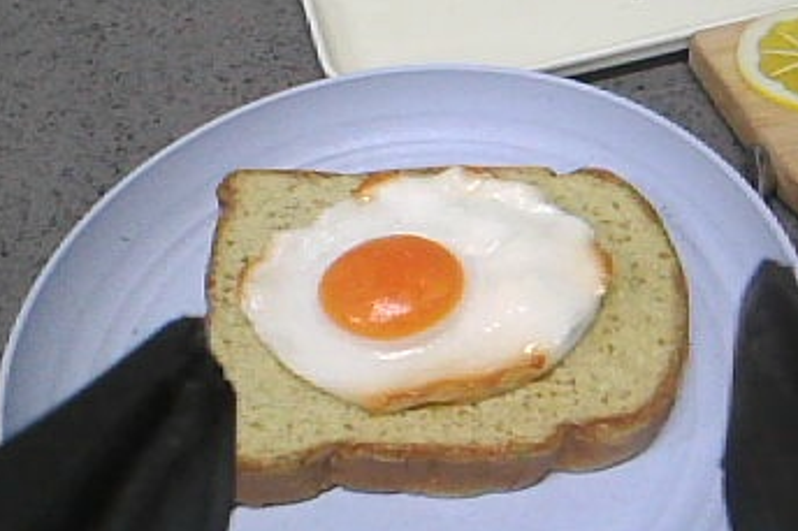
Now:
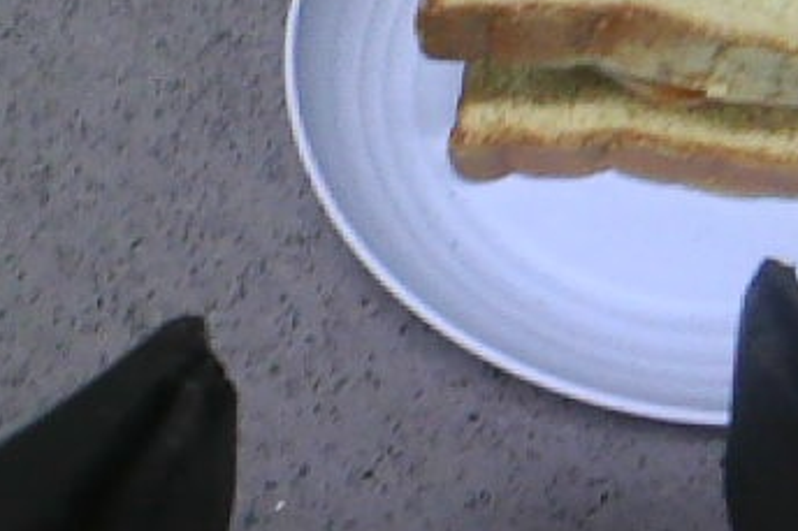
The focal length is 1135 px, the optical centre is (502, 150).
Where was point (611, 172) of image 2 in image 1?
[336, 489]
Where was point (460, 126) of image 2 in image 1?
hidden
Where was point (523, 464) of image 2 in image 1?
out of view
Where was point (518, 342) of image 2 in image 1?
out of view
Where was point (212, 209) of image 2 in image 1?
out of view
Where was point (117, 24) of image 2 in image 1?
out of view
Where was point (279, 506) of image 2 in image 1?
out of view
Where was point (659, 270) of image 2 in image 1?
out of view
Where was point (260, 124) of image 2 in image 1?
out of view
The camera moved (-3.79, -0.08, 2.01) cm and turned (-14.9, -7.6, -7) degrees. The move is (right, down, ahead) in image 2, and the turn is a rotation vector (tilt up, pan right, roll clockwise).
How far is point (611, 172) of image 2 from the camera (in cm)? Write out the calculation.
Same point in image 1: (336, 489)
Lens distortion: small
With the camera's turn undone = (336, 489) rotated by (14.9, 7.6, 7) degrees = (471, 170)
Disparity in x = 471 - 611 = -140 px
Pixels from centre = 471 - 502 = -31 px
Depth = (focal length * move right - pixels from centre * move ahead) / disparity = (1135 * (-3.79) - (-31) * 2.01) / (-140) = (-4301.65 - (-62.31)) / (-140) = -4239.34 / (-140) = 30.3 cm
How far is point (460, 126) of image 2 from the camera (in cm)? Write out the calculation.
Same point in image 1: hidden, so can't triangulate
Estimated depth ~ 29.9 cm
